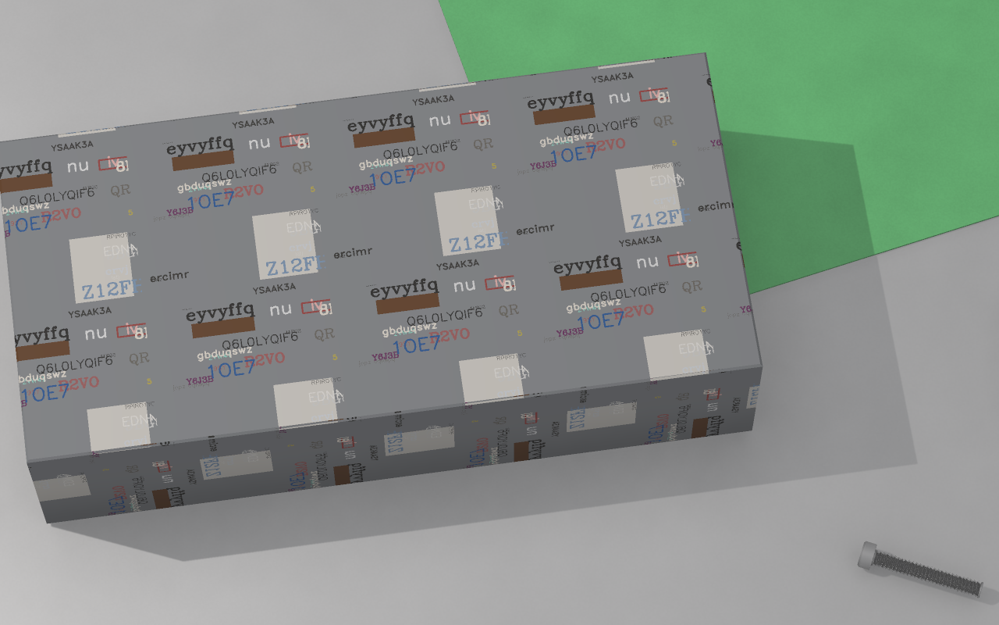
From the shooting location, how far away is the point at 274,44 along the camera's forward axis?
138.6cm

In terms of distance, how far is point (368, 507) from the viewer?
1315 millimetres

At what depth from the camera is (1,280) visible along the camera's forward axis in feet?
4.425

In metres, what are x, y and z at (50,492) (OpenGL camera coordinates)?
(-0.153, -0.061, -1.284)

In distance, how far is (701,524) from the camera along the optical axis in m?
1.312

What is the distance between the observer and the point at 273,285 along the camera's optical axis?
4.199ft

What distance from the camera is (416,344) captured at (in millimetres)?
1272

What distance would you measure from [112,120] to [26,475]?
14.0 cm

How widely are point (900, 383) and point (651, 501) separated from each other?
9.9 cm

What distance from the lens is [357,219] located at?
1.290 metres

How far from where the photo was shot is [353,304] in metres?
1.277

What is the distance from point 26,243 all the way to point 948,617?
1.121 feet

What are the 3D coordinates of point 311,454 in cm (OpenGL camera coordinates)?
(-6.4, -4.8, -128.5)

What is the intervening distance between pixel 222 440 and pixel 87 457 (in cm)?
4.5
